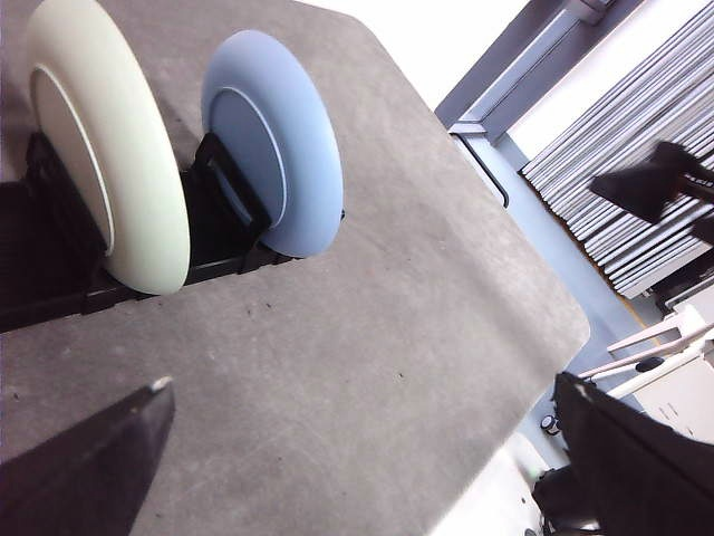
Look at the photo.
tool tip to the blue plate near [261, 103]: 12.1 inches
